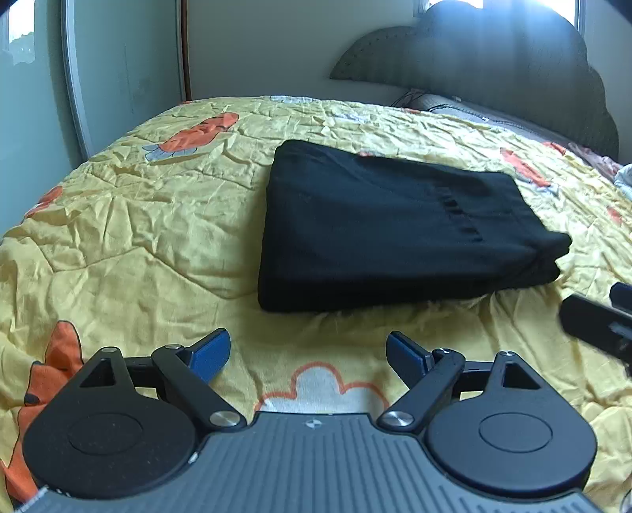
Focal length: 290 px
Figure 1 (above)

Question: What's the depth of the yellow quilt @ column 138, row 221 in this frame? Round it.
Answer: Around 25 cm.

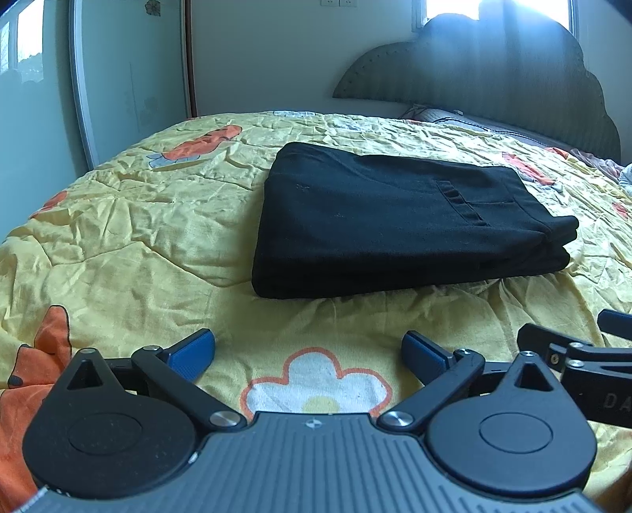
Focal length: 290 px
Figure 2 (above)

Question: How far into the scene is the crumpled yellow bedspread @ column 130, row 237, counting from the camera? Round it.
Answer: That's 23 cm.

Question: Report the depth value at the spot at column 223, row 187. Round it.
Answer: Roughly 30 cm from the viewpoint.

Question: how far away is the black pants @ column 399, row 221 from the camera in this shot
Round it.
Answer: Maybe 20 cm.

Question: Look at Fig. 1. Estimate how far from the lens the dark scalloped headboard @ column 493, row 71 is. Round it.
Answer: Roughly 105 cm.

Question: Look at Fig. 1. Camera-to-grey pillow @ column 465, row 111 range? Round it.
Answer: It's about 94 cm away.

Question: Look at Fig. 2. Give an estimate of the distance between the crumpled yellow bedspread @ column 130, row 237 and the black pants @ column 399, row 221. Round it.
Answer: Best guess: 22 cm.

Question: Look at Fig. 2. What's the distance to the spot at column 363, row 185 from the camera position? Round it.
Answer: About 25 cm.

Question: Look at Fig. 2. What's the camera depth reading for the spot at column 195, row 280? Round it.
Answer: Around 19 cm.

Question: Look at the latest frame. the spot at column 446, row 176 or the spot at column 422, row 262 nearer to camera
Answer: That would be the spot at column 422, row 262.

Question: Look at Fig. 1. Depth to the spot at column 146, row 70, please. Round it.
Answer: Looks like 88 cm.

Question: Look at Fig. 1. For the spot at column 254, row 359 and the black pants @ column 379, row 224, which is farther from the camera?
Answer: The black pants @ column 379, row 224 are the more distant one.

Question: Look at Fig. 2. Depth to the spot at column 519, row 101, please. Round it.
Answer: Depth: 112 cm.

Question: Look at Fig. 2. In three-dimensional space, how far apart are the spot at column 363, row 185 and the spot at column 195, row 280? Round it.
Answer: I get 16 cm.

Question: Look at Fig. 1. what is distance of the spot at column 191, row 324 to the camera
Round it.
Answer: It's 17 cm away.

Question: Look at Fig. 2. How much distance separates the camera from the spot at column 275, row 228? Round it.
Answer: 18 cm or so.

